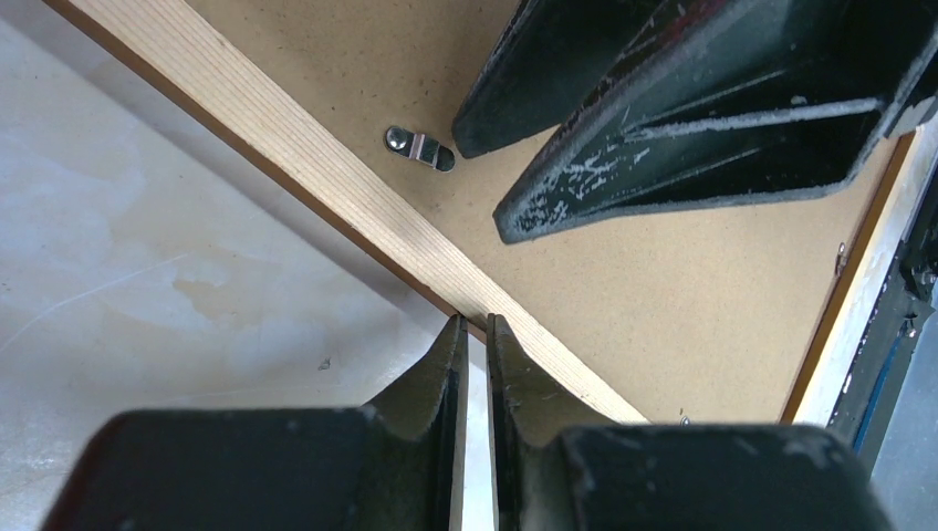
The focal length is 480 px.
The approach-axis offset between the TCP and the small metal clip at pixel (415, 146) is 3.3 cm.
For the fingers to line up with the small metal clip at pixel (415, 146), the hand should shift 1.8 cm left.
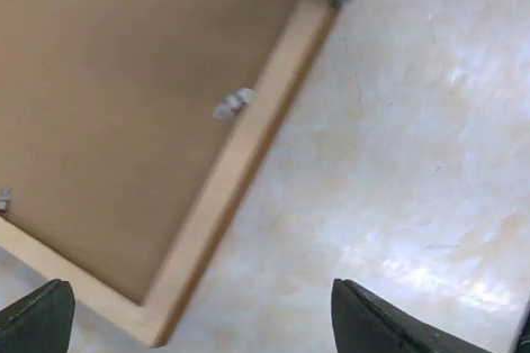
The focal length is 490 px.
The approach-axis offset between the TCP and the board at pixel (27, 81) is 19.1 cm.
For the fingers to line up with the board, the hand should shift 11.2 cm left.
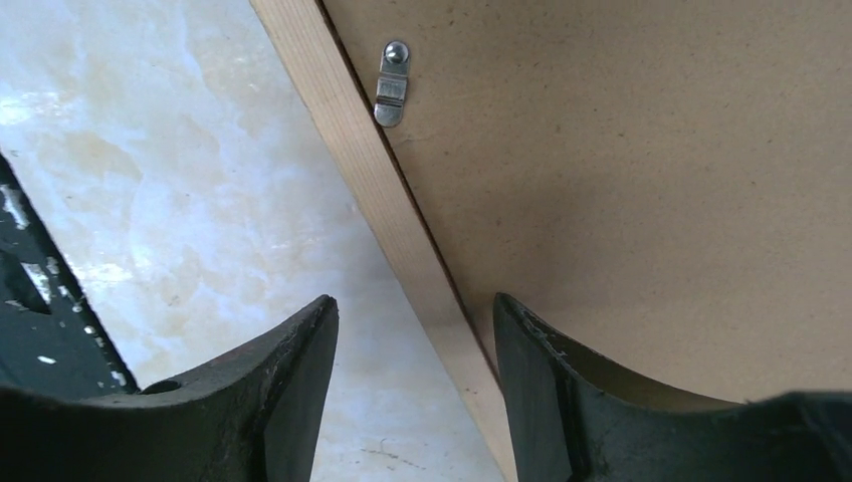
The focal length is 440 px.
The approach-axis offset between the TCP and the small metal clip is 4.0 cm.
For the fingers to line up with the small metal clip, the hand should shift 0.5 cm left.
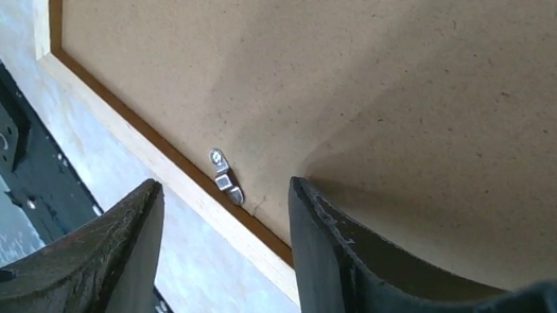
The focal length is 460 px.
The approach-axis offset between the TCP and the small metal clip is 1.4 cm.
